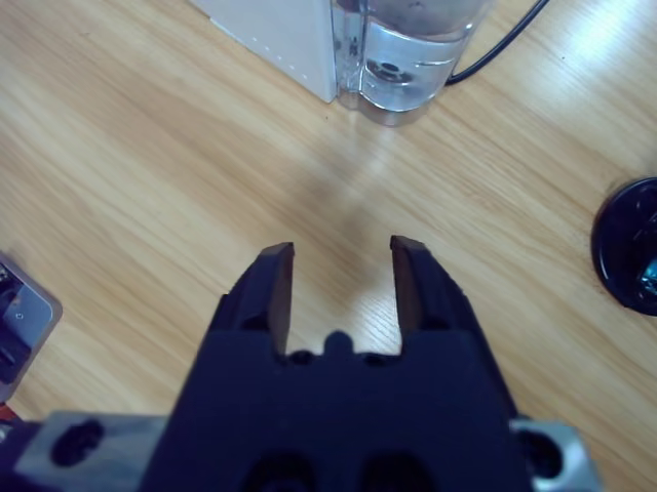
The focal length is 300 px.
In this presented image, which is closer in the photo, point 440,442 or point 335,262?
point 440,442

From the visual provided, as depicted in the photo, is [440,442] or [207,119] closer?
[440,442]

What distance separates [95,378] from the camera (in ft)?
0.837

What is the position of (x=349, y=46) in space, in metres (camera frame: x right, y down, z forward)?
(0.007, -0.126, 0.179)

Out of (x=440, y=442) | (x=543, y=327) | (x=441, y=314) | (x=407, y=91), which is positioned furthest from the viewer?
(x=543, y=327)

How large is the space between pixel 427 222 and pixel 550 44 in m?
0.179

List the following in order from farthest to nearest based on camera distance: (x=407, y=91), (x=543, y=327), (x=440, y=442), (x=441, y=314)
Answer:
(x=543, y=327)
(x=407, y=91)
(x=441, y=314)
(x=440, y=442)

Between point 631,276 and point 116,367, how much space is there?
0.420 m

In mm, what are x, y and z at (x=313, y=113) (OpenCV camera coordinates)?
(-19, -121, 250)

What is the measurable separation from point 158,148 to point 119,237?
8.2 cm

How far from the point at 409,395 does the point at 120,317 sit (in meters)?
0.283

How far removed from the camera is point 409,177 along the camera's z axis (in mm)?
248

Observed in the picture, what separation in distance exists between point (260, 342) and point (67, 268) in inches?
11.50

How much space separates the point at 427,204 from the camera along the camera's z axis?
247 mm

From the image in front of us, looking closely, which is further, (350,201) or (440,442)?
(350,201)

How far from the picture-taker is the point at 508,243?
0.245m

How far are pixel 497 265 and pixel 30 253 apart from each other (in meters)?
0.395

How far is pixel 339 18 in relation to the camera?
6.28 inches

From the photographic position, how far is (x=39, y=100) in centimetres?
25.8

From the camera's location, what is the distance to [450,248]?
0.246 meters

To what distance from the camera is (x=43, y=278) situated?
25.7 cm

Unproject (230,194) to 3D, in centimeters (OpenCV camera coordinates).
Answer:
(-8.8, -5.5, 25.2)

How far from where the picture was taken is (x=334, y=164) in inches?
9.82
